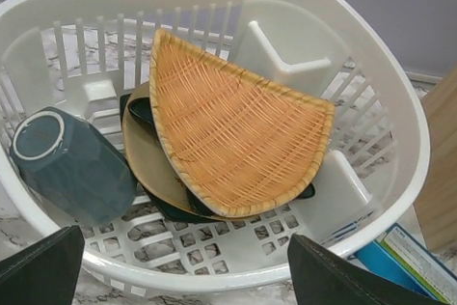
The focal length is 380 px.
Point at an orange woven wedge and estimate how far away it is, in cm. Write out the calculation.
Location: (244, 138)
Opposite edges: (151, 105), (313, 175)
Size in pixels = sqrt((313 - 151)**2 + (175 - 105)**2) = 176 px
True size ~ 18.4 cm
Depth = focal length * true size / size in pixels = 380 * 18.4 / 176 = 39.7 cm
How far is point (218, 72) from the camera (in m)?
0.447
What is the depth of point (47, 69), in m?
0.406
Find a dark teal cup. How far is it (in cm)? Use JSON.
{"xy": [64, 158], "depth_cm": 30.1}
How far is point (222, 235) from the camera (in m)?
0.441
